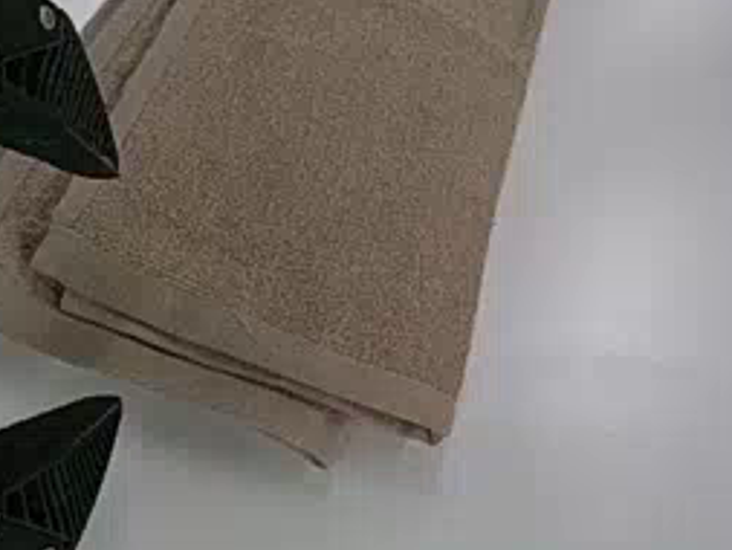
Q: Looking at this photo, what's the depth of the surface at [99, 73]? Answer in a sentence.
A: The z-distance from the camera to the surface at [99, 73] is 237 mm.
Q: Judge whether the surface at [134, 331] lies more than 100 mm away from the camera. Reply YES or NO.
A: YES.
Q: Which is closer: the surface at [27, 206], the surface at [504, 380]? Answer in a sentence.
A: From the camera's viewpoint, the closer of the surface at [27, 206] and the surface at [504, 380] is the surface at [27, 206].
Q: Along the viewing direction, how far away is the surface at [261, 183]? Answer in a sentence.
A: The depth of the surface at [261, 183] is 242 mm.
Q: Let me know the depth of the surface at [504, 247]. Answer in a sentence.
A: Looking through the camera, the surface at [504, 247] is about 308 mm away.
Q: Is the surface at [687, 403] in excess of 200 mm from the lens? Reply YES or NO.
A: YES.
